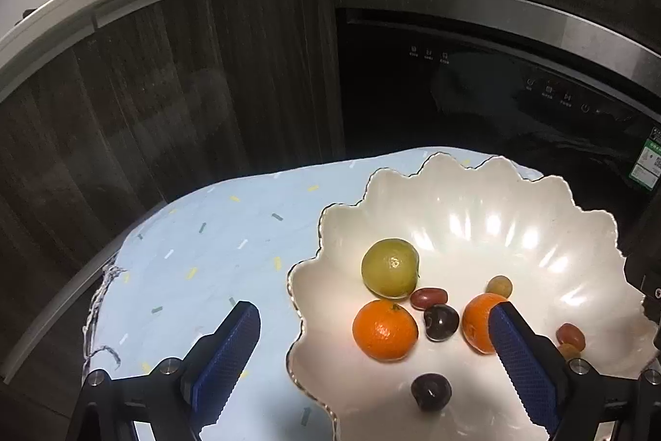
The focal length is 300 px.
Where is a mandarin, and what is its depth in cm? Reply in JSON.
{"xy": [384, 328], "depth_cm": 18.7}
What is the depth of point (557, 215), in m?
0.246
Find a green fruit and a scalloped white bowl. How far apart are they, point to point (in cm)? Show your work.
Green fruit: pixel (389, 265), depth ≈ 21.9 cm
Scalloped white bowl: pixel (475, 225), depth ≈ 27.8 cm
Difference across the image ≈ 9.3 cm
Depth difference = 27.8 - 21.9 = 5.9 cm
Total distance = √(difference across the image² + depth difference²) = √(9.3² + 5.9²) = 11.0 cm
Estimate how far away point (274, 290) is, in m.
0.260
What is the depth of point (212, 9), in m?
0.319
